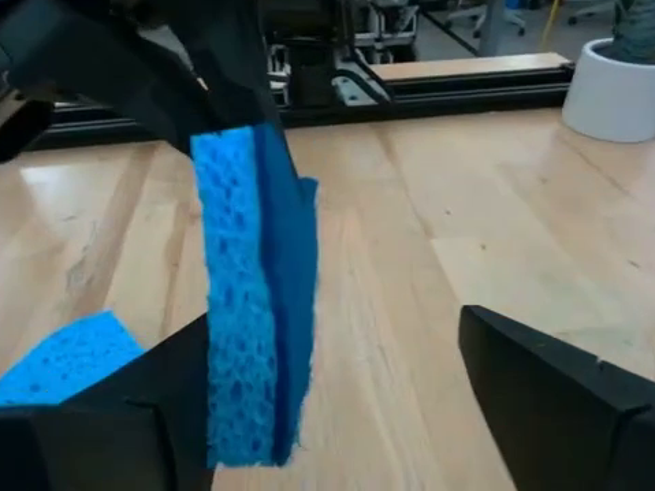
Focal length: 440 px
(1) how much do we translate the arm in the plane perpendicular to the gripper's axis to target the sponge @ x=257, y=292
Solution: Left by 0.021 m, up by 0.019 m.
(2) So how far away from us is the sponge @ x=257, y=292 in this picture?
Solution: 0.081 m.
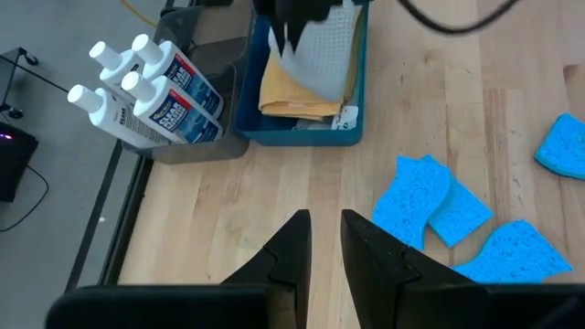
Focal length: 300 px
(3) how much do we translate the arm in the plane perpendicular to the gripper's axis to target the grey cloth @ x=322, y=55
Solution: Right by 0.023 m, up by 0.061 m.
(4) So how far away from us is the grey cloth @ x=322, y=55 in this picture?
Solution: 0.376 m.
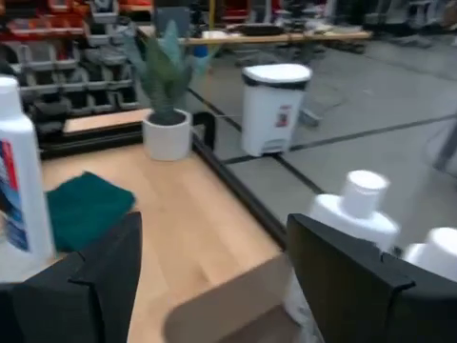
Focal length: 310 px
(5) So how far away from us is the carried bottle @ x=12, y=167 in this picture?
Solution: 0.263 m.
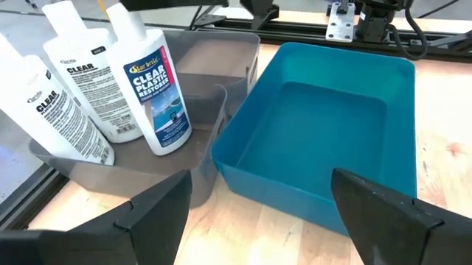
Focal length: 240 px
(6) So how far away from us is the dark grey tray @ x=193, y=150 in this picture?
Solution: 0.328 m.
